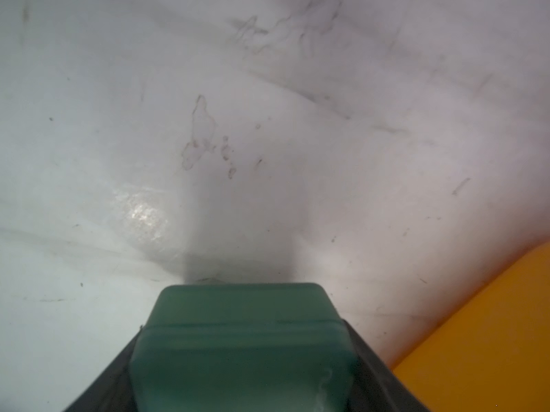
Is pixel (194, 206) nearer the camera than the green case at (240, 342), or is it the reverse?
The green case at (240, 342).
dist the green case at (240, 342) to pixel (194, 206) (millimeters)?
Around 59 millimeters.
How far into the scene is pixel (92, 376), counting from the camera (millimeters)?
Around 121 millimeters.
